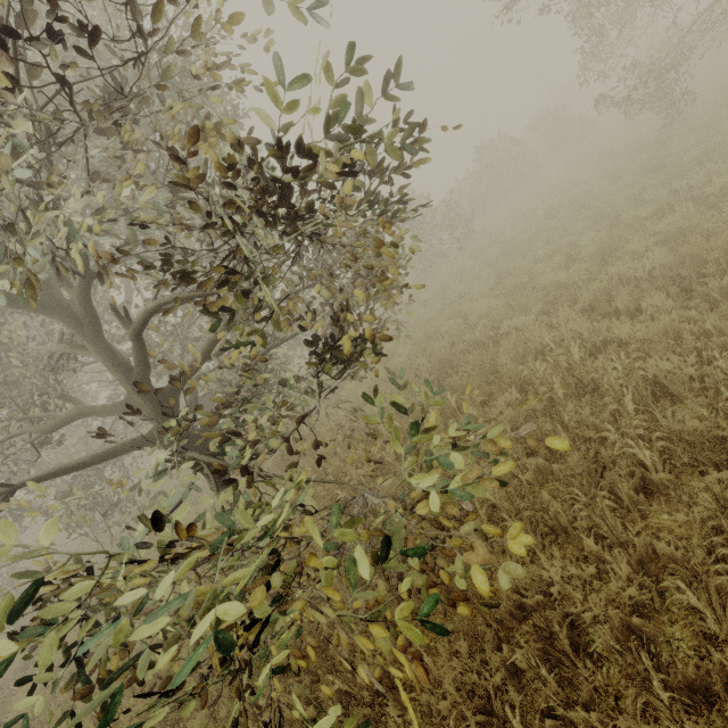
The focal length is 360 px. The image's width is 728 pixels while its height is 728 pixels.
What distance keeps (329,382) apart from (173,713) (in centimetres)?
803

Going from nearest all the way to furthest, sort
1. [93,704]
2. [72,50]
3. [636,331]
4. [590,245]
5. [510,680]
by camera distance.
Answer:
1. [93,704]
2. [510,680]
3. [636,331]
4. [72,50]
5. [590,245]

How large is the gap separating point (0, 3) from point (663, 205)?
1002cm

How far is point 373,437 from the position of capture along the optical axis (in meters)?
3.57

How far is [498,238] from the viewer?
13.7 m

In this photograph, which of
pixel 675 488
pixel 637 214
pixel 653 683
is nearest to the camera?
pixel 653 683

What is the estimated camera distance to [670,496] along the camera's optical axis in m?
3.23

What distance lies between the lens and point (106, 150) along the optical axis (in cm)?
330

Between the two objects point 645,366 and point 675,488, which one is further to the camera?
point 645,366

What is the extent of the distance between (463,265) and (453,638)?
12.7 m

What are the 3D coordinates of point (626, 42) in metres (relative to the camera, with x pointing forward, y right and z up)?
(11.00, 7.92, 9.71)

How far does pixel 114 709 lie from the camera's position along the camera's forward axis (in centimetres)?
111

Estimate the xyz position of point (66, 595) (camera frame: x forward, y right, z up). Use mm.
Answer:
(1773, -1449, -1128)

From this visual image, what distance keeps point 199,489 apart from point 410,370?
6.07 meters

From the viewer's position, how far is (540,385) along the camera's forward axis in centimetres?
516

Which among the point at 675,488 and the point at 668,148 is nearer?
the point at 675,488

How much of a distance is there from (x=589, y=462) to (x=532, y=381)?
1.92 metres

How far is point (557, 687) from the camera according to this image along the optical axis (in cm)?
265

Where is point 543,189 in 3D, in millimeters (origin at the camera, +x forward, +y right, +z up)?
(17188, 8459, 8245)

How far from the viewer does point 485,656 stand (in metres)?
3.08

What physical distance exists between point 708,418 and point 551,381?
1604 mm

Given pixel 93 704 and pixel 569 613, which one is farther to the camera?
pixel 569 613

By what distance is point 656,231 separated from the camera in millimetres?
7215
